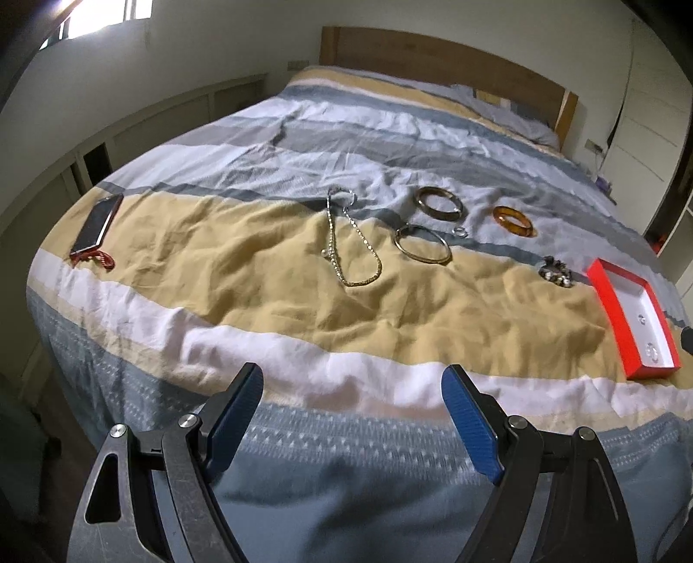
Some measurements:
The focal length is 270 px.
* **depth of the point at x=508, y=265:** 29.4 centimeters
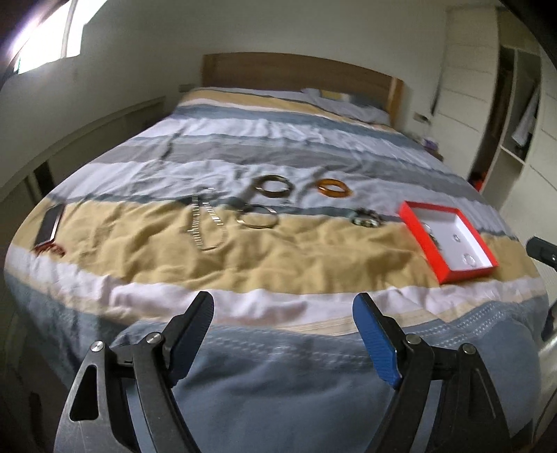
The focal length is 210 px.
* **depth of the point at x=173, y=126:** 79.1 centimeters
